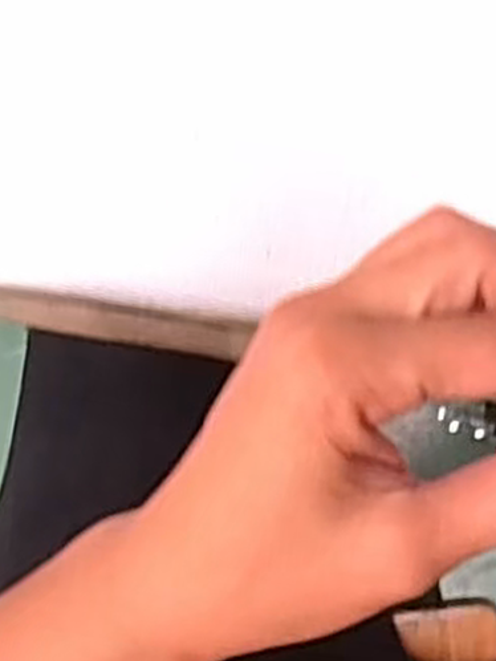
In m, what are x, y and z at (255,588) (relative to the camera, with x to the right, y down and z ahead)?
(0.002, 0.057, 0.238)

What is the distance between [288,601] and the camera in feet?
0.777

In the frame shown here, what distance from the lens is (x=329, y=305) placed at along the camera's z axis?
239 millimetres

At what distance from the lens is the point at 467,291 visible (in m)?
0.236

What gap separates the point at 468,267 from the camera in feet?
0.768

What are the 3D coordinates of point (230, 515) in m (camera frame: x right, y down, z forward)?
(-0.004, 0.041, 0.237)

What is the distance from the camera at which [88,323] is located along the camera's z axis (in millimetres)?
404

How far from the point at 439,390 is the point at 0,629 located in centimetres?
12.3

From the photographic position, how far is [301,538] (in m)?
0.231

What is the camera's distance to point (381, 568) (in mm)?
229

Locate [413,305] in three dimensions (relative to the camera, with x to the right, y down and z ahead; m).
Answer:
(0.037, -0.006, 0.237)

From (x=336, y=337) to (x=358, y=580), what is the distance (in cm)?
5.3

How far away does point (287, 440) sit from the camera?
0.229 metres

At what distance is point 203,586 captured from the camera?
241 millimetres
